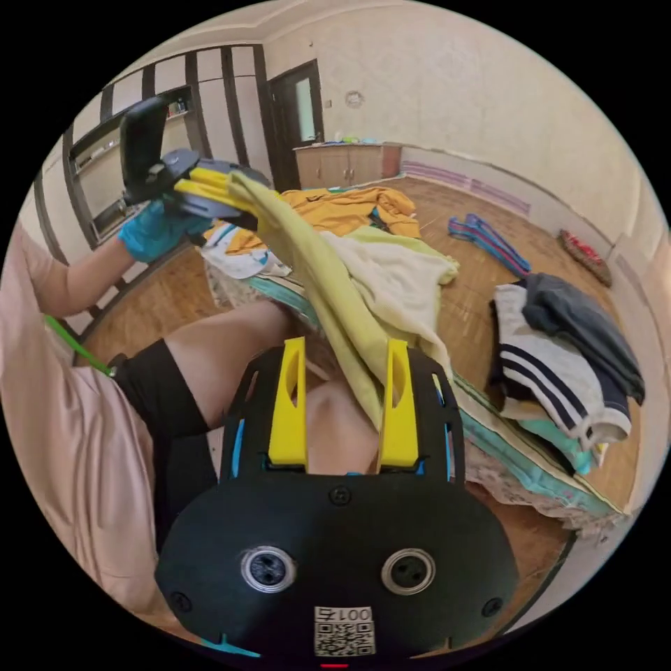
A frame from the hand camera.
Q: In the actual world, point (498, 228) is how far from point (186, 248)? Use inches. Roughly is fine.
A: about 141in
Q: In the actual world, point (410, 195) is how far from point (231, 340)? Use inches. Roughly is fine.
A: about 58in
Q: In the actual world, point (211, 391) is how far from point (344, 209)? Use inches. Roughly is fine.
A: about 28in
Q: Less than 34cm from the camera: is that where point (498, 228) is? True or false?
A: false
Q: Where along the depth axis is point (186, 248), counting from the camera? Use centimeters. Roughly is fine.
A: about 222cm
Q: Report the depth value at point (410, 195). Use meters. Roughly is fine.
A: about 1.10m
